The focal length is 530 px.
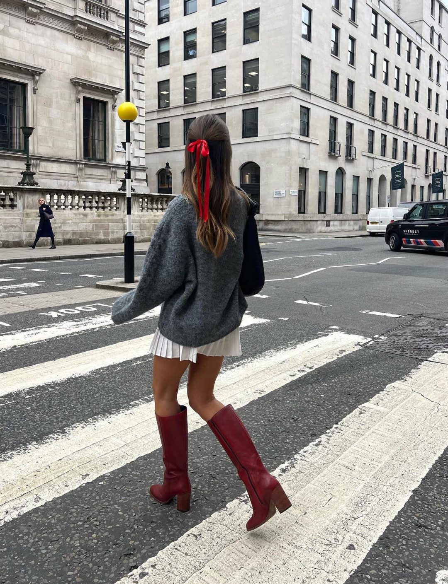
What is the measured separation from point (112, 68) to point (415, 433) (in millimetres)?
27444

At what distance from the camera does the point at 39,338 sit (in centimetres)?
636

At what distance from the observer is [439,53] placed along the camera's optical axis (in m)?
61.8

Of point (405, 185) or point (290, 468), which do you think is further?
point (405, 185)

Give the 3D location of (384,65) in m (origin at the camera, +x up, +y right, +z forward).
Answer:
(21.24, 15.06, 50.06)

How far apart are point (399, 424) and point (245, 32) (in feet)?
134

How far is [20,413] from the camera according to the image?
4.05 meters

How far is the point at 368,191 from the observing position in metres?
48.9

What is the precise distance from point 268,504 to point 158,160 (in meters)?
46.0

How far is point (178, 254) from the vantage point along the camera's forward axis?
97.5 inches

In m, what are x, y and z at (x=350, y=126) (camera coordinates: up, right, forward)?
(14.06, 10.72, 45.34)

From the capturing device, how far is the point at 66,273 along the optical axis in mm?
12852

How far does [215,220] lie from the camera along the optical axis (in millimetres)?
2479

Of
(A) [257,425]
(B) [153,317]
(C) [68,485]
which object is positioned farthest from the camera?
(B) [153,317]

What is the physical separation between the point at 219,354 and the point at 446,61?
236 feet

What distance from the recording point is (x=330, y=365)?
541 cm

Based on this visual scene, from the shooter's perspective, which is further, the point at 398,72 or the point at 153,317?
the point at 398,72

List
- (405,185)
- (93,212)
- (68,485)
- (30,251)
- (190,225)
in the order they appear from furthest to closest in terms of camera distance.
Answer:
(405,185), (93,212), (30,251), (68,485), (190,225)

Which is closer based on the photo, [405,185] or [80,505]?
[80,505]

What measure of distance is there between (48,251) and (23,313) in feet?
36.4

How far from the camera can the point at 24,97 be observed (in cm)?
2408

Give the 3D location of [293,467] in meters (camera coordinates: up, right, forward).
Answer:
(-1.08, 0.43, 3.29)

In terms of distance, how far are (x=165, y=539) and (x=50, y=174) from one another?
24.4m
